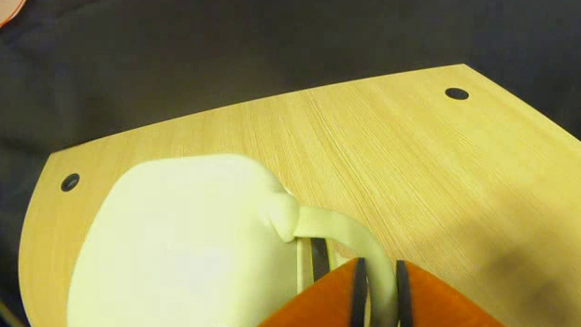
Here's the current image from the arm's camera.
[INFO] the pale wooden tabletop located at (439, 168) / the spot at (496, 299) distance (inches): 9.8
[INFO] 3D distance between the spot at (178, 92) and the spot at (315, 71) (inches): 11.7
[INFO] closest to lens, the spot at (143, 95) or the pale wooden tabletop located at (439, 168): pale wooden tabletop located at (439, 168)
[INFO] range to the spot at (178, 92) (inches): 23.1
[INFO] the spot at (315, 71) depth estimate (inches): 24.2
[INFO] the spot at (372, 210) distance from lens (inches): 15.5
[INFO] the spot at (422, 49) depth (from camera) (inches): 23.8
